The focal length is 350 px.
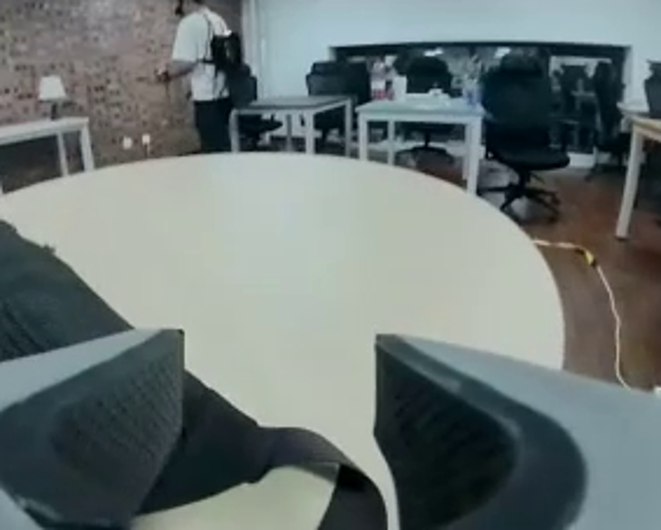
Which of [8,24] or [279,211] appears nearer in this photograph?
[279,211]

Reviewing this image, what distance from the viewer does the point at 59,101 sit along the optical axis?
86.38 inches

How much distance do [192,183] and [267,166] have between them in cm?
18.6

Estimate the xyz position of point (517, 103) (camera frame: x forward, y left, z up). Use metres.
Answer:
(2.230, -1.390, 1.073)

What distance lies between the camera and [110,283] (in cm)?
37.9

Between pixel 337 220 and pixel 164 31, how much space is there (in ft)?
12.300

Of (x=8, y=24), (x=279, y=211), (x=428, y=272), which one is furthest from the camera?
(x=8, y=24)

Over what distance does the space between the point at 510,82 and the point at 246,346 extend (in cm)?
272.1

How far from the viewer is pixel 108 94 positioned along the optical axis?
2.586 m

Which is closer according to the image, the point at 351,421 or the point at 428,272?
the point at 351,421

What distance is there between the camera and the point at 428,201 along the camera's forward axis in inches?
23.42

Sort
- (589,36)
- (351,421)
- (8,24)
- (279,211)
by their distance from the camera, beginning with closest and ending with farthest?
(351,421) < (279,211) < (8,24) < (589,36)

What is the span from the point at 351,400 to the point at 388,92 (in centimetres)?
227.7

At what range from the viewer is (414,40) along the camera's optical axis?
342.8cm

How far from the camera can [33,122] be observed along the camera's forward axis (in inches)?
78.17

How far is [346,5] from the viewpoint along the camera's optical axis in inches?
134.72

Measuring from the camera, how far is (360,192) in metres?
0.642

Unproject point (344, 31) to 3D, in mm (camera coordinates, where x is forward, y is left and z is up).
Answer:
(3610, -242, 2779)

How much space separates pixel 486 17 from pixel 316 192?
383.7 centimetres

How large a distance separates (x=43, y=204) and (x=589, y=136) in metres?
4.442

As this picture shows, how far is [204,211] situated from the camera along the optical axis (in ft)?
1.863

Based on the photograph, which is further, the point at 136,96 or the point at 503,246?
the point at 136,96

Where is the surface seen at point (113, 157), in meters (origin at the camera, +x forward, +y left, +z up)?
(2.870, 2.094, 0.939)
